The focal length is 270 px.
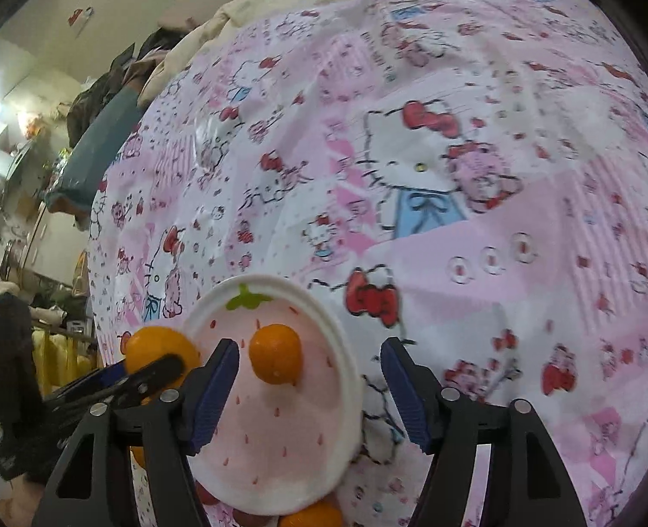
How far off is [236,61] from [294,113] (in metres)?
0.292

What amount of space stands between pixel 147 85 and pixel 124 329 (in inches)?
26.94

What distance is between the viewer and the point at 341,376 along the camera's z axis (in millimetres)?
156

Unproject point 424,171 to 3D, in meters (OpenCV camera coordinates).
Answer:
(0.076, -0.069, 0.180)

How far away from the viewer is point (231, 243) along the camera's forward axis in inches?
9.59

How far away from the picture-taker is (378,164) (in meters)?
0.205

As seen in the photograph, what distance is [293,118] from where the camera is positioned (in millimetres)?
254

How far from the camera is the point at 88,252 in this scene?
35.4 cm

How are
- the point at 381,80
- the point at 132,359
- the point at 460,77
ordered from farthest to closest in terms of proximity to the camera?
the point at 381,80
the point at 460,77
the point at 132,359

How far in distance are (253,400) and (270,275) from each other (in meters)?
0.107

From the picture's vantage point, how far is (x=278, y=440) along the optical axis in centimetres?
17.2

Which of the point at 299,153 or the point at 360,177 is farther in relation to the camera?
the point at 299,153

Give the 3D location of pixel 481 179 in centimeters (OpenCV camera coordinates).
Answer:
(10.8, -5.8, 15.2)

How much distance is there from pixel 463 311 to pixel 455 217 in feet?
0.203

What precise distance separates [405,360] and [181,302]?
0.822 ft

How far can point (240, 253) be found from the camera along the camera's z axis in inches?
9.54

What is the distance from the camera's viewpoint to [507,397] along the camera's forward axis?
0.375ft

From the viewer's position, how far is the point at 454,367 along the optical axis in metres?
0.130

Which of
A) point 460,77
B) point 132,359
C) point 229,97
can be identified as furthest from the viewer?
point 229,97

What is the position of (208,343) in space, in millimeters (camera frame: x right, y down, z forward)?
(-111, 76, 230)

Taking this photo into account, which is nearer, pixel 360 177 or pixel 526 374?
pixel 526 374

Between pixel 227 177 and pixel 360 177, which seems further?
pixel 227 177

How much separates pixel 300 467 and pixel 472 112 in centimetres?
30.6
